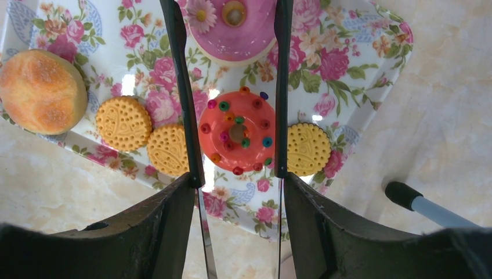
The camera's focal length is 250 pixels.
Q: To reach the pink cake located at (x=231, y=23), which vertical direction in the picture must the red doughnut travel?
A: up
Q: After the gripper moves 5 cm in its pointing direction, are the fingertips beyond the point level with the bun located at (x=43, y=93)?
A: no
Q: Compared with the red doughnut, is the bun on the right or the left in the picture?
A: left
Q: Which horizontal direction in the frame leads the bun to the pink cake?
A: right
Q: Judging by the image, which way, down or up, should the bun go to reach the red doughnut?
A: down
